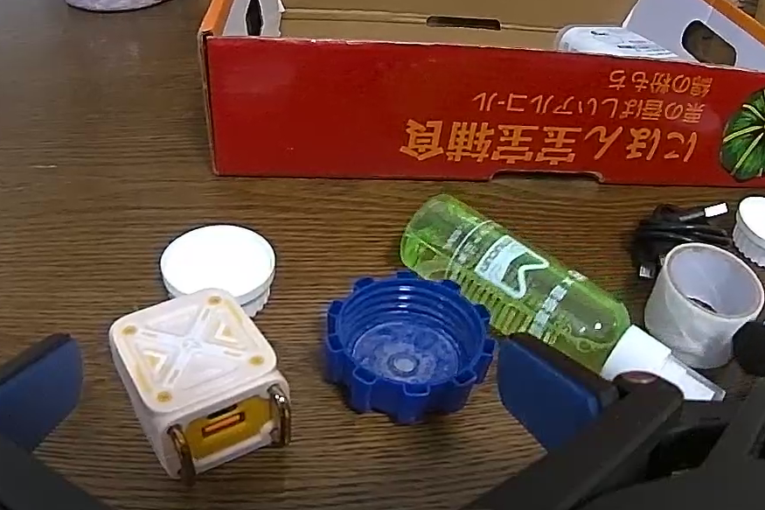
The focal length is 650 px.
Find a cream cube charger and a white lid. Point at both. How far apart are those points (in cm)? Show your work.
Cream cube charger: pixel (199, 372), depth ≈ 17.1 cm
White lid: pixel (219, 263), depth ≈ 23.6 cm
Difference across the image ≈ 2.2 cm
Depth difference = 23.6 − 17.1 = 6.5 cm
Total distance = √(difference across the image² + depth difference²) = √(2.2² + 6.5²) = 6.9 cm
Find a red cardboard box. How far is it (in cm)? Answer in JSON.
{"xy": [469, 128], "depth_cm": 29.0}
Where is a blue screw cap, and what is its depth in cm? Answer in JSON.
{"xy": [403, 351], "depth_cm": 20.2}
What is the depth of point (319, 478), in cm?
17.8
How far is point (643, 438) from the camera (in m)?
0.07
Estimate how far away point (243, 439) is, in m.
0.18
